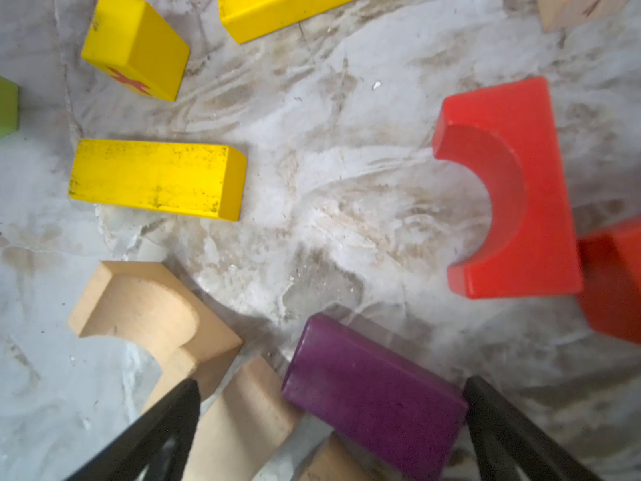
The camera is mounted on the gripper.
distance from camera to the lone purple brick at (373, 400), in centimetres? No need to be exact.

Roughly 9 cm.

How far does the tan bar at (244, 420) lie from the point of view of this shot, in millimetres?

104 mm from the camera.

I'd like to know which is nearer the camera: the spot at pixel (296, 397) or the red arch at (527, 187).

The red arch at (527, 187) is nearer.

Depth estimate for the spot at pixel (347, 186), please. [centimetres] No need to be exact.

Somewhere near 12 cm.

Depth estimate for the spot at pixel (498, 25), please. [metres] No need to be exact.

Somewhere near 0.10 m.

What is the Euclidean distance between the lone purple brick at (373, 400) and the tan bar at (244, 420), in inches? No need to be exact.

I get 2 in.

